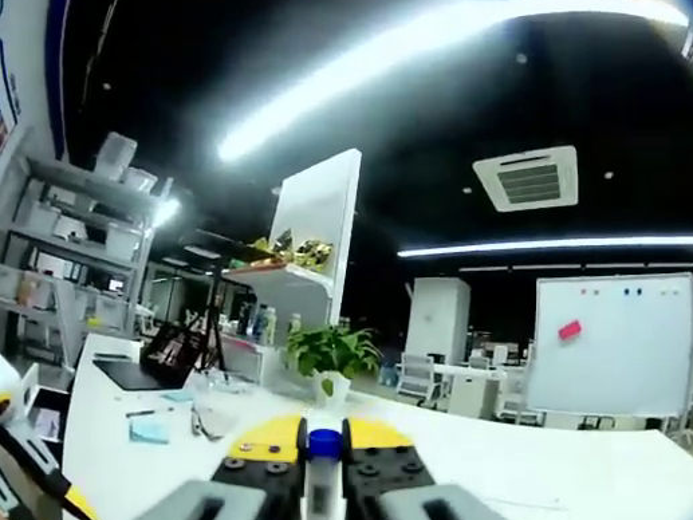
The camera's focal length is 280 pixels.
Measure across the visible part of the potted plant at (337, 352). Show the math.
Physical size ≈ 29.0 cm
Endpoints: (306, 375), (367, 331)
Size in the image = sqrt((367 - 306)^2 + (375 - 331)^2) = 75 px
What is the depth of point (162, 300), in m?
6.160
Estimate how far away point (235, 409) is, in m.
0.743
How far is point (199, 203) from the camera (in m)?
4.187
